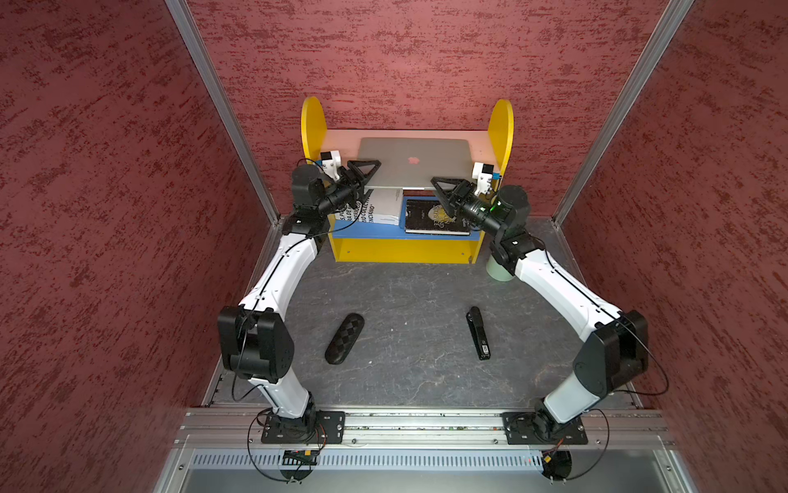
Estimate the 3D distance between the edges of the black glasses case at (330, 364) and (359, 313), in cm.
16.5
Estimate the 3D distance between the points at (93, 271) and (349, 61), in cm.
74.0
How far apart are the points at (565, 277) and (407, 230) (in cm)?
53.4
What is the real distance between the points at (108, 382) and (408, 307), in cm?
71.4
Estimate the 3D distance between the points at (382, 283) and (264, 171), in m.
0.605
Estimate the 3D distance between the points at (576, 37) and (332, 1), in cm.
62.3
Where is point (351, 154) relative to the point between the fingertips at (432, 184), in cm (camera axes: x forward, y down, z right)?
9.7, -10.1, -21.2
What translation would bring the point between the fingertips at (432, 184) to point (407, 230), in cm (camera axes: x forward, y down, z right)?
25.9, 9.9, -5.6
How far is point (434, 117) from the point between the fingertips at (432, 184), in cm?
33.3
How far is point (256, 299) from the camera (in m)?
0.479
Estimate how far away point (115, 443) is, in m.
0.581
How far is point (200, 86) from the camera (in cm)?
82.8
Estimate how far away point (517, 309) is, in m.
0.972
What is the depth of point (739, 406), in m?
0.597
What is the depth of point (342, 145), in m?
0.845
